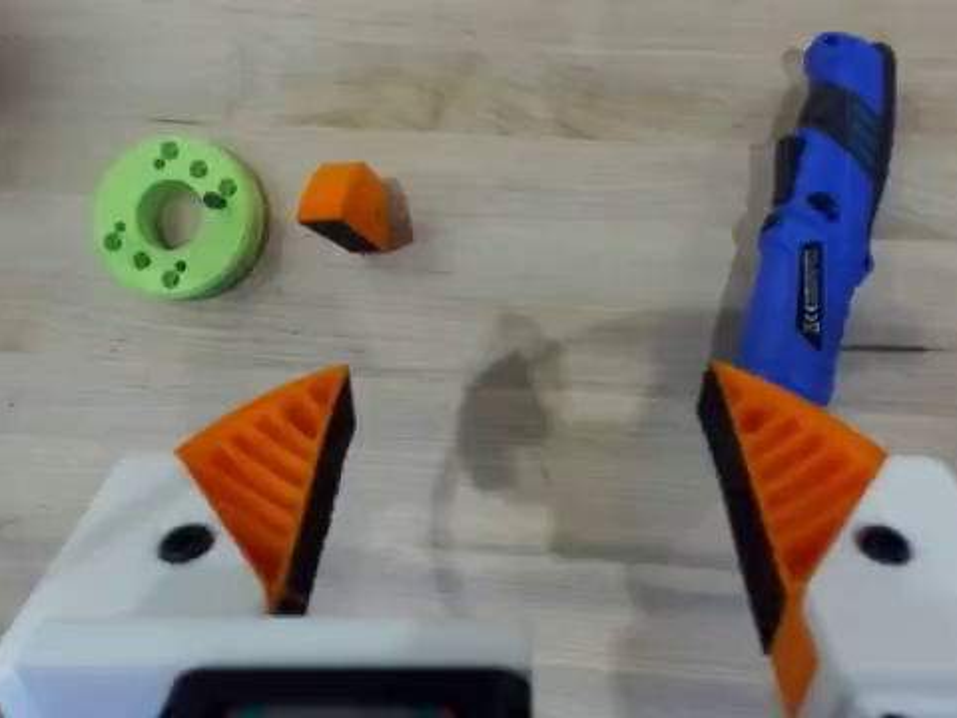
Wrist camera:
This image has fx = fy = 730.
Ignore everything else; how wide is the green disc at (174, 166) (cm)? Approx. 9.0 cm
